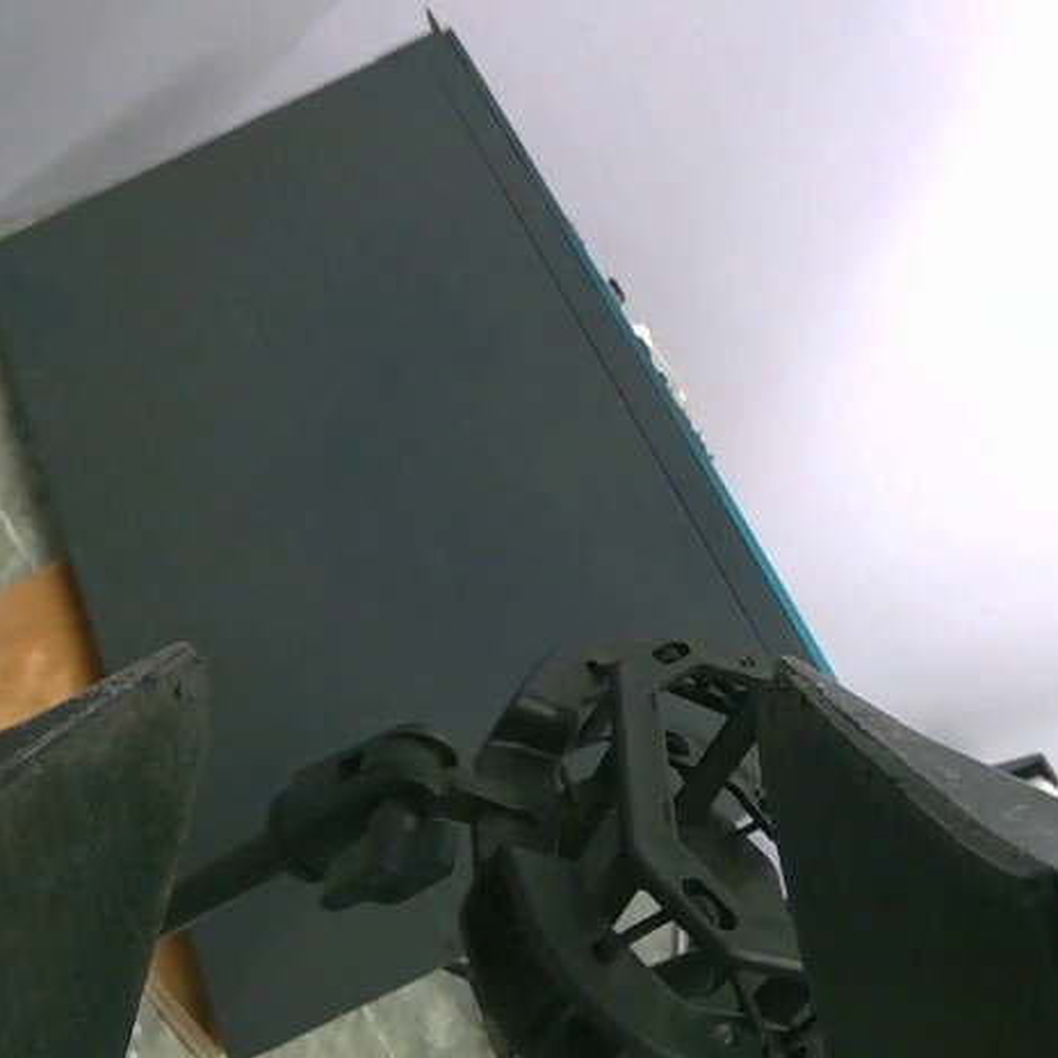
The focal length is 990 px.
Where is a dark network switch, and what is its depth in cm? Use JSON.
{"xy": [336, 525], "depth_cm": 45.7}
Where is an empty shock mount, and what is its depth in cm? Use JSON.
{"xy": [655, 888], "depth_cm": 16.6}
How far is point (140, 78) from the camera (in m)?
0.571
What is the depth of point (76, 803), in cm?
10.2
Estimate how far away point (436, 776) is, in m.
0.191
